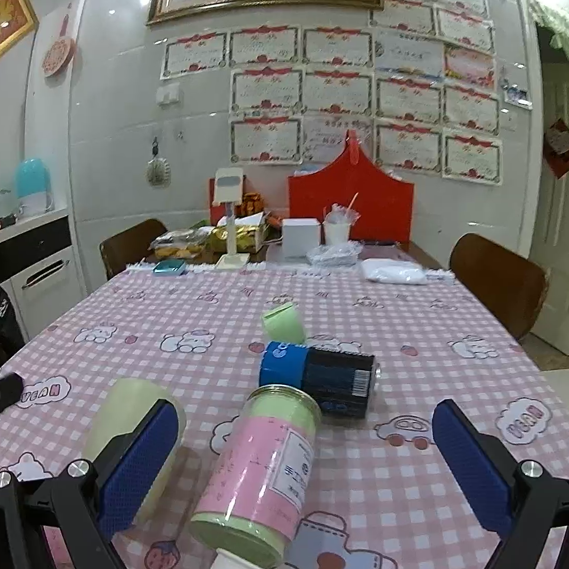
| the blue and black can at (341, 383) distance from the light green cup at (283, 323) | 0.139 metres |
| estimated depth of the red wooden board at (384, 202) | 0.961 metres |
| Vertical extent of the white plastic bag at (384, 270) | 0.026 metres |
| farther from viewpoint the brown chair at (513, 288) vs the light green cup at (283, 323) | the brown chair |
